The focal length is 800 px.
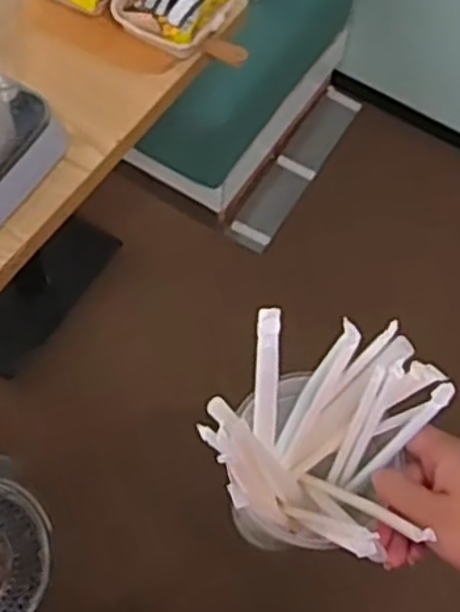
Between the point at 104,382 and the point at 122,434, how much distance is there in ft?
0.385

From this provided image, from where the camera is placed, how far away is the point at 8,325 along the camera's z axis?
1.603m

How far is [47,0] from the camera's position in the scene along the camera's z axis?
43.08 inches

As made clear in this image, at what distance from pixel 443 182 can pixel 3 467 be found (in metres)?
1.436

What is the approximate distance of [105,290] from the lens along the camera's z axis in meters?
1.722

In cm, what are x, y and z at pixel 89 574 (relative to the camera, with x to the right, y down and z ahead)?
(-26.3, 50.4, 147.0)

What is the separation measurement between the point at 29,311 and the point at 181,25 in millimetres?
761

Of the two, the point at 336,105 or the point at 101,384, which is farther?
the point at 336,105

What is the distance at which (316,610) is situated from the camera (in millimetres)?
1427

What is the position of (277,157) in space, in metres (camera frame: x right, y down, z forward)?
(0.110, -0.347, 1.892)

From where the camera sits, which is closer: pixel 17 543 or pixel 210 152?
pixel 17 543

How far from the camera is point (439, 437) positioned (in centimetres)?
51.4

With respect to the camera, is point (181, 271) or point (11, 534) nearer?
point (11, 534)

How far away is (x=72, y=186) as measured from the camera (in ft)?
3.210

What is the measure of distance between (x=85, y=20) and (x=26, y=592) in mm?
795

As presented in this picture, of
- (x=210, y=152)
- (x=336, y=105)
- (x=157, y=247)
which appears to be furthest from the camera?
(x=336, y=105)

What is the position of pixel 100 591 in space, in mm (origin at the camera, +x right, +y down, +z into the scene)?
(-238, 524, 1436)

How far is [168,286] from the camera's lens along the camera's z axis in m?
1.764

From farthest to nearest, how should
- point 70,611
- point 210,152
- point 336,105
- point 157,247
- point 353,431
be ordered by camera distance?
point 336,105 > point 157,247 > point 210,152 > point 70,611 > point 353,431

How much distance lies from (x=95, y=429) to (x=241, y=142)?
0.655 meters

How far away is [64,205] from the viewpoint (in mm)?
969

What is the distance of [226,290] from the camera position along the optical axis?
1.787 m

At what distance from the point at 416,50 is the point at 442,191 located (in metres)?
0.477
